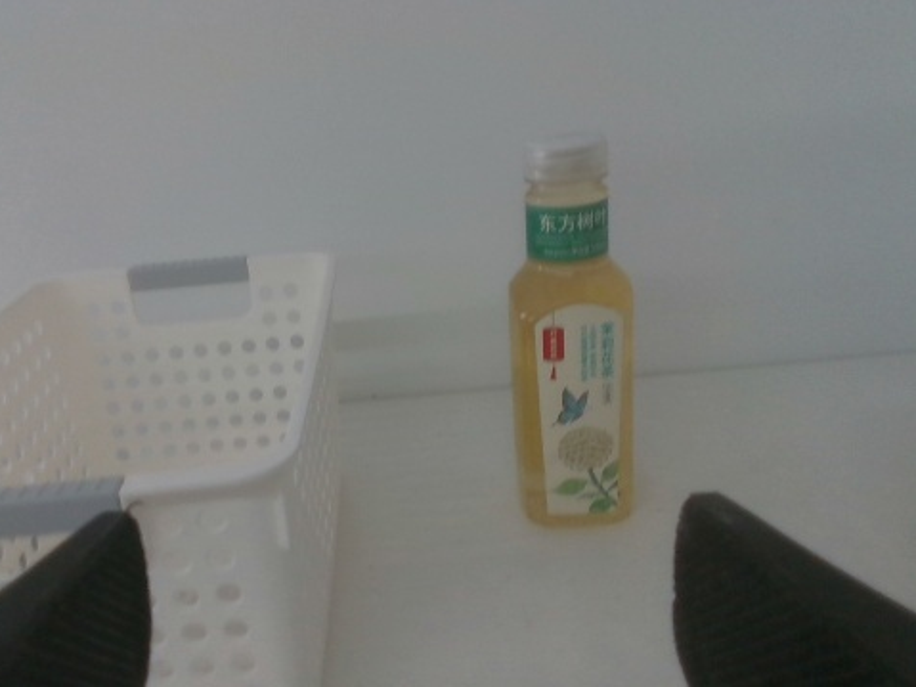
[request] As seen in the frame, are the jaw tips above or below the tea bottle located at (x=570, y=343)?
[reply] below
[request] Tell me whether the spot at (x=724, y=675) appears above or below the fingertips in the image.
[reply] below
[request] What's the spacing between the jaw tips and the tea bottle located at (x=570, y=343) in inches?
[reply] 12.0
